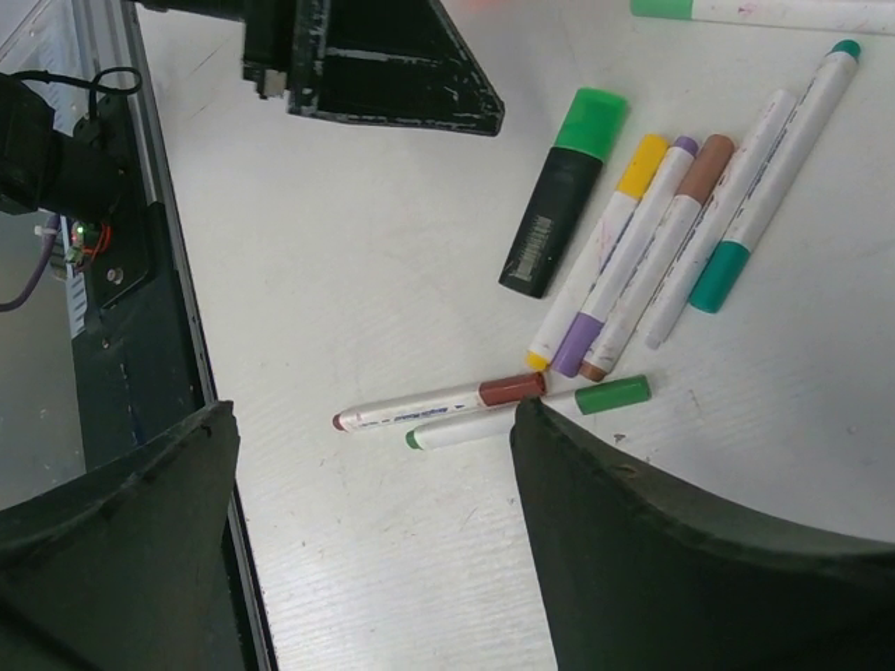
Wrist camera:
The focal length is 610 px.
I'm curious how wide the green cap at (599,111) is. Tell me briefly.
0.026 meters wide.
